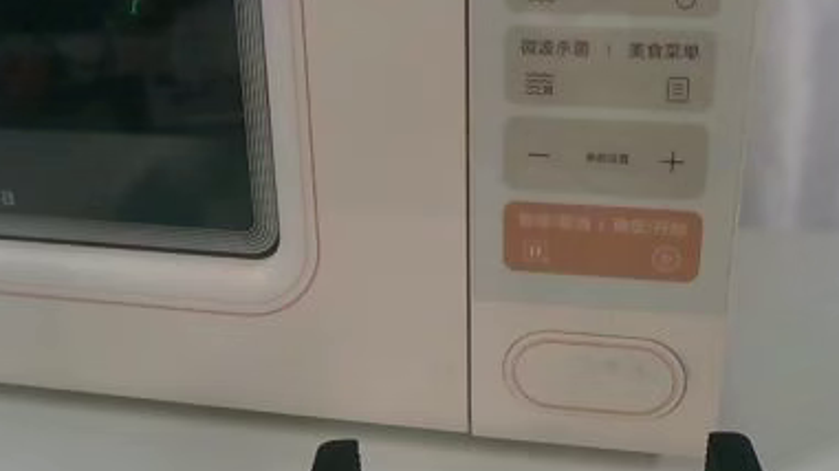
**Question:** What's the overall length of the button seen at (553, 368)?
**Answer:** ~2.3 in

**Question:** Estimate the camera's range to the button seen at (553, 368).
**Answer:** ~10.9 in

